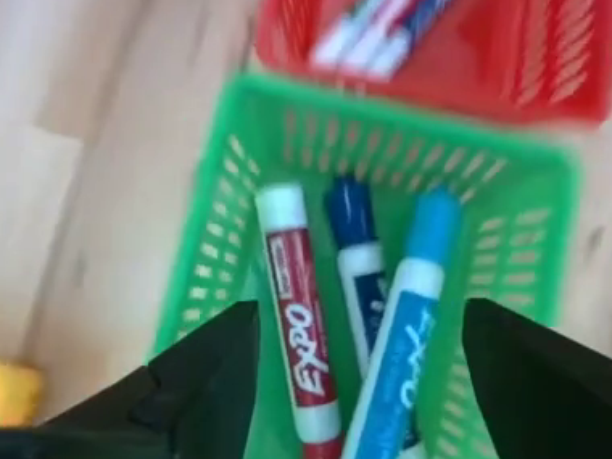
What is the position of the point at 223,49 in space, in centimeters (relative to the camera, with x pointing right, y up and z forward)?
(-3.5, 7.6, 22.2)

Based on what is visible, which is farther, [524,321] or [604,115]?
[604,115]

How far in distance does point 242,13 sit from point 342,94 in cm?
8.8

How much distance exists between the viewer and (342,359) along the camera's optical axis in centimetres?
20.5

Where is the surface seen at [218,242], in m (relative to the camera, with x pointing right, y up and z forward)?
(-0.030, -0.004, 0.179)

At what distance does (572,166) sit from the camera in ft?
0.52

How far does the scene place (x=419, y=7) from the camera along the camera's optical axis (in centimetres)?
21.2

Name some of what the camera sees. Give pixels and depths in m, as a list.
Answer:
- dark blue marker [355, 250]: 0.196 m
- red marker [290, 335]: 0.191 m
- light blue marker [396, 363]: 0.178 m

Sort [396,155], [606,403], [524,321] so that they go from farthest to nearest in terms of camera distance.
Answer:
1. [396,155]
2. [524,321]
3. [606,403]

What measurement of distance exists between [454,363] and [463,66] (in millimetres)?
123

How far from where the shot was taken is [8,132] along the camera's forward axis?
0.22m

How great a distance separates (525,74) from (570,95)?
3.8cm

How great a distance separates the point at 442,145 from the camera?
17.2 centimetres

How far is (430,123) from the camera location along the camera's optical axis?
16.3 centimetres

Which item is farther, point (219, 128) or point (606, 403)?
point (219, 128)

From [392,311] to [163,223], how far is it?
0.322 ft

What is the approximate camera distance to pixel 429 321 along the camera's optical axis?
184 mm

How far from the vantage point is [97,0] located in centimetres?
22.4
